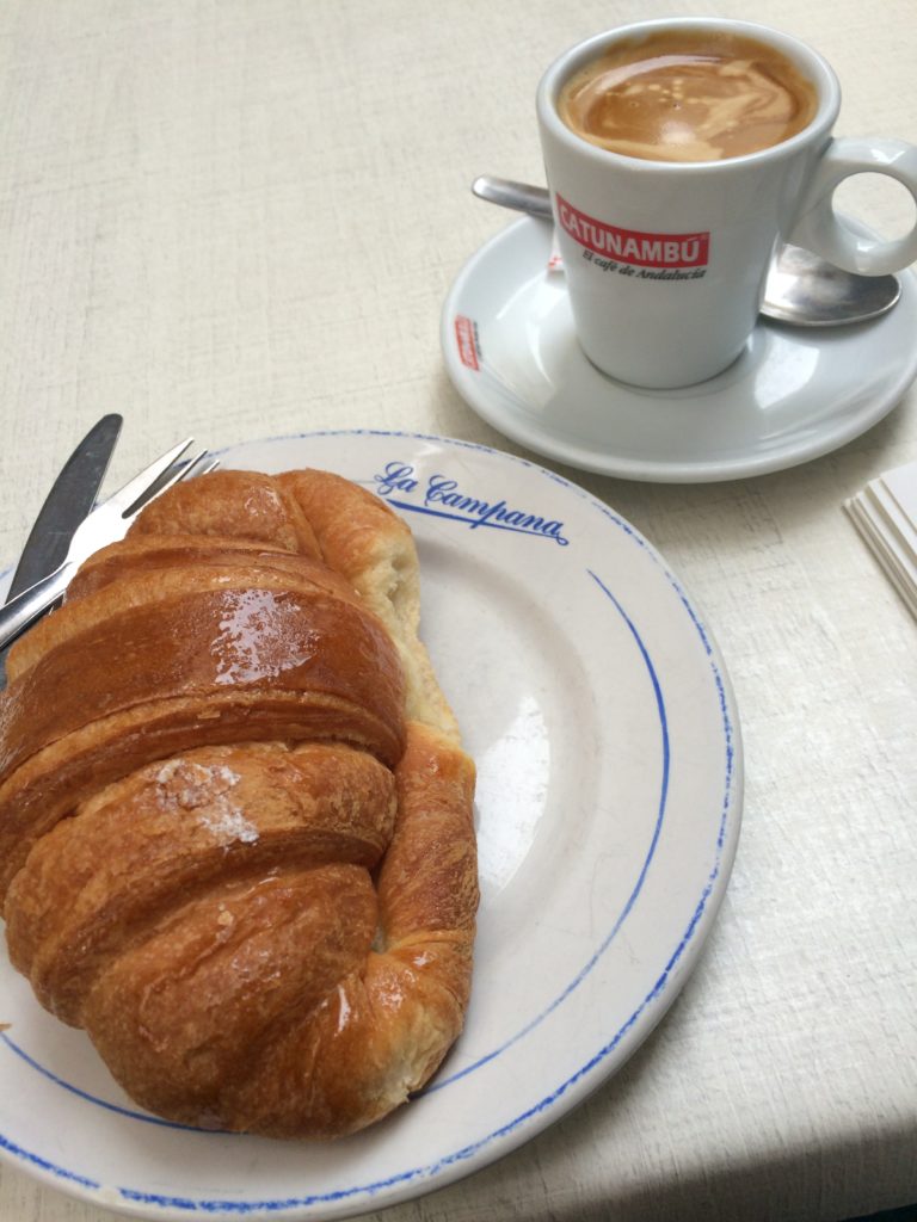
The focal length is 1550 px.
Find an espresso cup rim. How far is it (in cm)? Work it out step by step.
Location: (712, 166)
Endpoints: (536, 96), (838, 88)
Span in the image = sqrt((838 - 536)^2 + (96 - 88)^2) = 302 px
True span ≈ 7.1 cm
Depth = focal length * true span / span in the image = 1550 * 7.1 / 302 = 36.4 cm
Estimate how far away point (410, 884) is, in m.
0.302
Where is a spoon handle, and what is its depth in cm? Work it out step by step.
Location: (514, 196)
Endpoints: (472, 183), (551, 207)
Span in the image = sqrt((551 - 472)^2 + (207 - 183)^2) = 83 px
True span ≈ 2.3 cm
Depth = focal length * true span / span in the image = 1550 * 2.3 / 83 = 43.0 cm
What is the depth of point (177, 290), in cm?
46.5
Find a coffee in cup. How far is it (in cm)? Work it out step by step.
Location: (688, 96)
Endpoints: (558, 100), (814, 93)
Span in the image = sqrt((814 - 558)^2 + (100 - 93)^2) = 256 px
True span ≈ 6.2 cm
Depth = focal length * true span / span in the image = 1550 * 6.2 / 256 = 37.5 cm
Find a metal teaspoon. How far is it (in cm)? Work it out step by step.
Location: (786, 277)
Endpoints: (471, 186), (885, 310)
Span in the image = sqrt((885 - 471)^2 + (310 - 186)^2) = 432 px
True span ≈ 11.3 cm
Depth = focal length * true span / span in the image = 1550 * 11.3 / 432 = 40.5 cm
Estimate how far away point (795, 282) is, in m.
0.406
